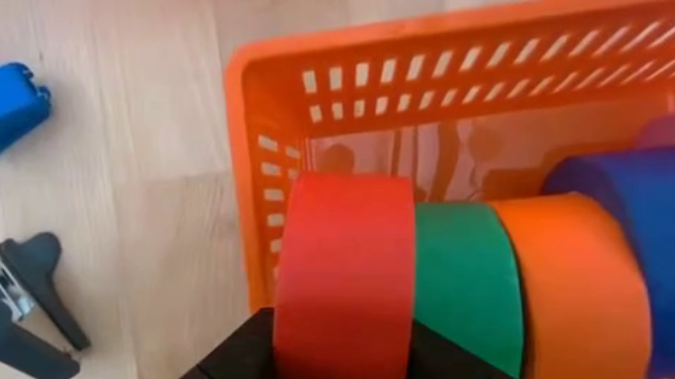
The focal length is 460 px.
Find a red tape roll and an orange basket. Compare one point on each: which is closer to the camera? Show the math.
Red tape roll: pixel (348, 258), depth ≈ 8.2 cm
Orange basket: pixel (453, 99), depth ≈ 14.1 cm
Comparison: 8.2 < 14.1
Closer to the camera: red tape roll
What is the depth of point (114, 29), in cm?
16.8
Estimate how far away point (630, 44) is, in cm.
11.8
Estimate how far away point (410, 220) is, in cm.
8.7
